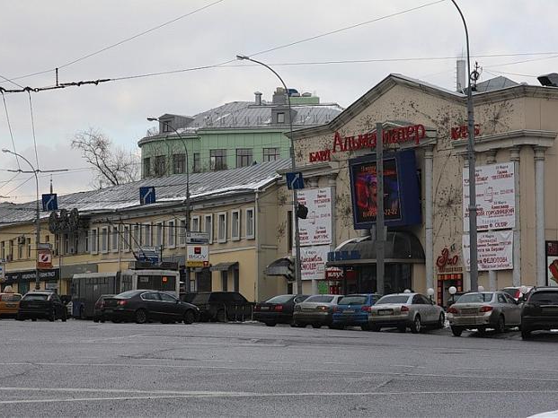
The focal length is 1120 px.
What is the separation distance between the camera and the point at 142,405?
13.8 meters

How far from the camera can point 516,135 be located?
160ft

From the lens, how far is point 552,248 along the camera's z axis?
4900cm

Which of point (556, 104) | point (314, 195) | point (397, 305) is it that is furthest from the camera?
point (314, 195)

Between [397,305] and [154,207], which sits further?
[154,207]

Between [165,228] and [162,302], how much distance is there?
2989cm

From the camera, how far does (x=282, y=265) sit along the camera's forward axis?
63.3 metres

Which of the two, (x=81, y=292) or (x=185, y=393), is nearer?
(x=185, y=393)

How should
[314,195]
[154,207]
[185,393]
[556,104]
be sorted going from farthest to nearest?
[154,207] → [314,195] → [556,104] → [185,393]

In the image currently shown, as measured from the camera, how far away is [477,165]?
51.2 metres

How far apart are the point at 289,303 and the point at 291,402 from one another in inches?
1257

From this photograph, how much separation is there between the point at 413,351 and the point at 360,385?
8.38 meters

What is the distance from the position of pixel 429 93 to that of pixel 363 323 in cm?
1653

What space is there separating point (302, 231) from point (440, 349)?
121ft

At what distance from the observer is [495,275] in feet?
164

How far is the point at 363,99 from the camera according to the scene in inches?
2271

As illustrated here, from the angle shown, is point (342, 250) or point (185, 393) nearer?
point (185, 393)

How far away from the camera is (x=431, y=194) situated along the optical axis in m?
54.1

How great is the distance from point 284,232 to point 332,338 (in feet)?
118

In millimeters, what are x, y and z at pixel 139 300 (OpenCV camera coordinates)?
(-5508, 3643, 44481)

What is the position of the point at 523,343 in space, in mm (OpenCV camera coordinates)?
(6587, 3645, 30232)

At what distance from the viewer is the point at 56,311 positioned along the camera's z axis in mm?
54020

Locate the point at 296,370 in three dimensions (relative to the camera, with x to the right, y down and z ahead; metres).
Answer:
(0.29, 2.74, 18.97)
